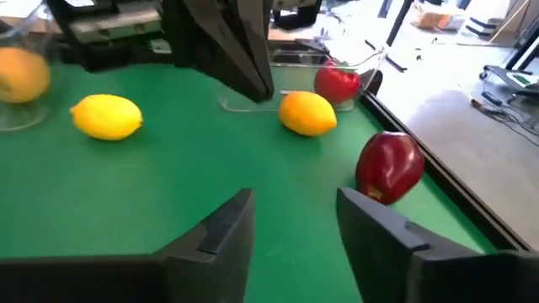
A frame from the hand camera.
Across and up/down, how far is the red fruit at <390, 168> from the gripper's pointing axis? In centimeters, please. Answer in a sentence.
In the gripper's own frame, pointing the fingers straight at the red fruit at <390, 168> calls for a shift of 11.0 centimeters to the right and 6.2 centimeters down.
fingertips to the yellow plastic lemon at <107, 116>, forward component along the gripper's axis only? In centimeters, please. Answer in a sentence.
Looking down the gripper's axis, the fingertips are behind the yellow plastic lemon at <107, 116> by 18.9 centimeters.
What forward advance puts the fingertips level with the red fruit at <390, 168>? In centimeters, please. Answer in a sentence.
The fingertips would come level with the red fruit at <390, 168> after a forward move of 16.7 centimeters.
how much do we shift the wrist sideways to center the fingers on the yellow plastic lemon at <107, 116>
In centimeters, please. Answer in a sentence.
To line the gripper up with the yellow plastic lemon at <107, 116>, it needs to move 19.2 centimeters to the left.
